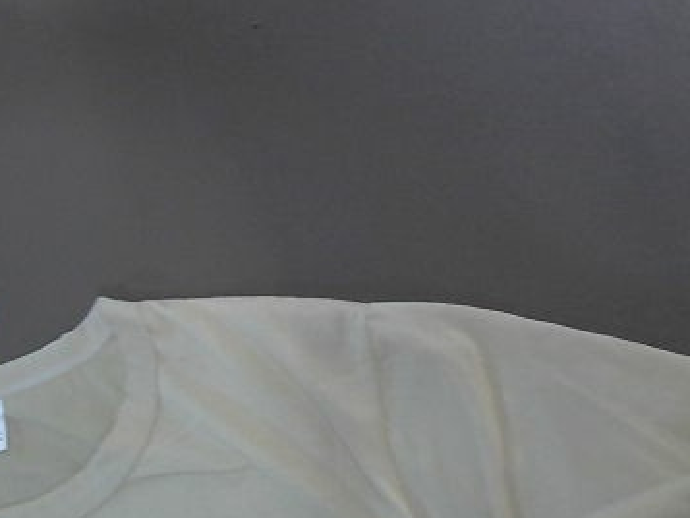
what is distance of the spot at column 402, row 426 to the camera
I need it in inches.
14.7 in.
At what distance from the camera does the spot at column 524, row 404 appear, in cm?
36.2 cm.
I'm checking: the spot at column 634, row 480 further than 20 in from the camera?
No.
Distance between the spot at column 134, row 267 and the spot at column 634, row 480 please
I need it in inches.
9.4 in.
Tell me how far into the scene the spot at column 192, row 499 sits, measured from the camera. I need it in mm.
402 mm.
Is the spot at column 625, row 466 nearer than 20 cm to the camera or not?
No.
